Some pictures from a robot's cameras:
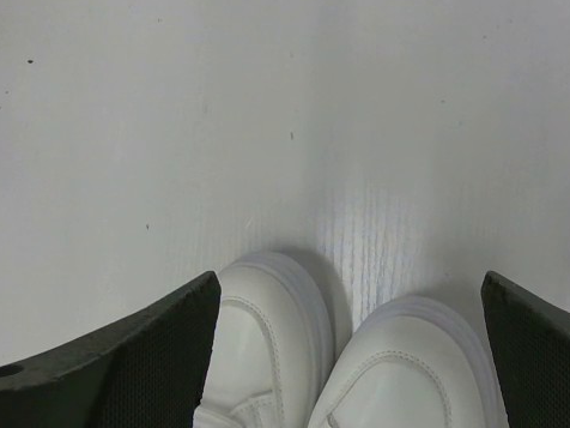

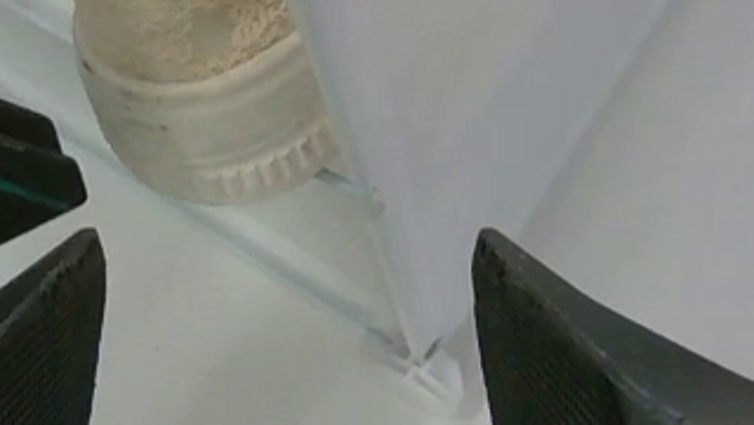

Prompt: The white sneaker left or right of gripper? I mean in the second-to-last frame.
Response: Right

